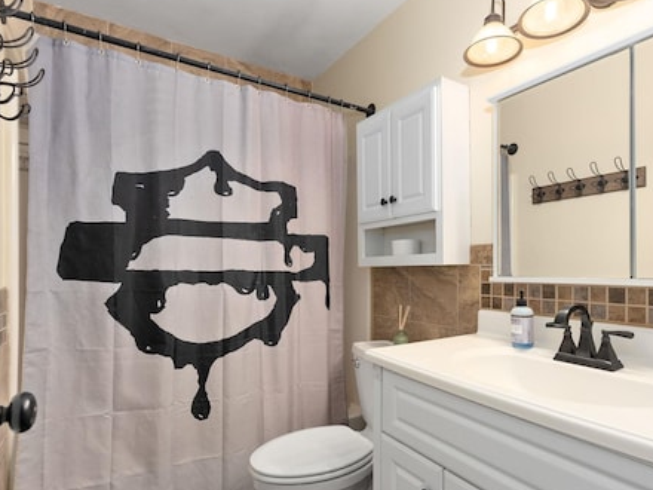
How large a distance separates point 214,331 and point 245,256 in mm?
374

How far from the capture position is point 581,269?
1.16 meters

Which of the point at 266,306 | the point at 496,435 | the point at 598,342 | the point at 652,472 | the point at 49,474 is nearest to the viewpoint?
the point at 652,472

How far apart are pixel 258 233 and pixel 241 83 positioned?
2.88ft

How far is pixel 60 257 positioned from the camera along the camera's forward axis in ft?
5.15

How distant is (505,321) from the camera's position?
137cm

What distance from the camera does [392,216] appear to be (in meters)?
1.72

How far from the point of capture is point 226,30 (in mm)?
2255

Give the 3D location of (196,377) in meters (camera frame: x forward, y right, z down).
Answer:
(1.74, -0.57, 0.59)

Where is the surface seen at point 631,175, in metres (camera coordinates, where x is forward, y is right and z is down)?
(1.06, 0.88, -0.20)

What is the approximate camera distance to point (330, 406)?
204 centimetres

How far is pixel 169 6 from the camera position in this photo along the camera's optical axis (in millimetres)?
2081

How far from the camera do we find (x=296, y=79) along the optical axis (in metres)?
2.76

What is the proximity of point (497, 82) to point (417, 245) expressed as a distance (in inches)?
28.0

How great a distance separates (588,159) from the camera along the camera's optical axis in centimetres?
117

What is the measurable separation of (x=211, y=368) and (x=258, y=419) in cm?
34

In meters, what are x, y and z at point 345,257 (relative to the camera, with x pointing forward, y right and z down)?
(2.34, 0.12, 0.08)

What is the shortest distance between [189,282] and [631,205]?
5.44 feet

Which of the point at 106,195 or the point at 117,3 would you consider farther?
the point at 117,3

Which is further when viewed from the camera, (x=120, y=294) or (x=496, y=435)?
(x=120, y=294)

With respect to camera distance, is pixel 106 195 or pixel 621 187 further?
pixel 106 195

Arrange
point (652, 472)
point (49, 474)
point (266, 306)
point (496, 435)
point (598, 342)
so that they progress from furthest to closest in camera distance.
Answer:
point (266, 306) > point (49, 474) > point (598, 342) > point (496, 435) > point (652, 472)

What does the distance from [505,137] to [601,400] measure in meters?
0.94
